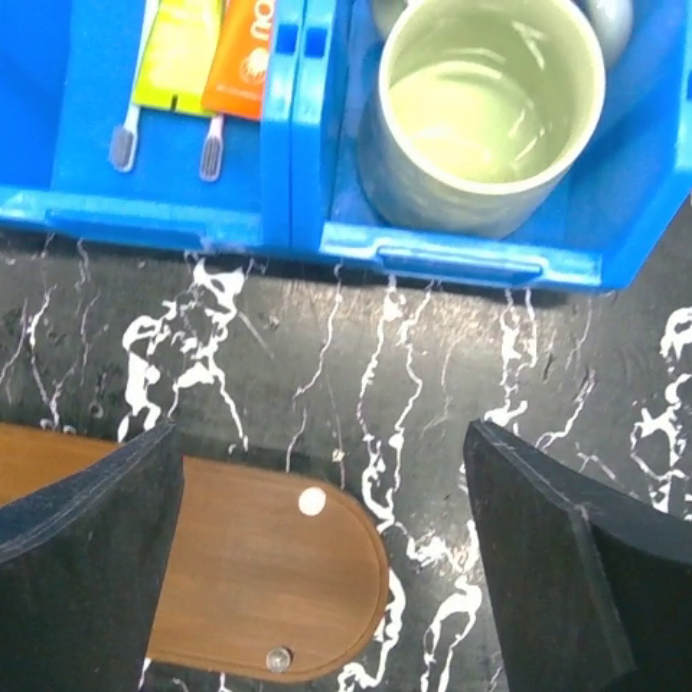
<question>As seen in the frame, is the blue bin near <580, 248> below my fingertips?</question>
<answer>No</answer>
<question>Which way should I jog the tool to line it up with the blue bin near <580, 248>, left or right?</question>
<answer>Right</answer>
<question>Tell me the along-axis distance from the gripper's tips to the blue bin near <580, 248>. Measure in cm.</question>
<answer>15.2 centimeters</answer>
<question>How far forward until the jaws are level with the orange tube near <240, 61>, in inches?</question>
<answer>9.4 inches</answer>
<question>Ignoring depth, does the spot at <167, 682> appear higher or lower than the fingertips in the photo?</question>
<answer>Lower</answer>
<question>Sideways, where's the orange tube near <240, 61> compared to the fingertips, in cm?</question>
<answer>Left 3.7 centimeters</answer>
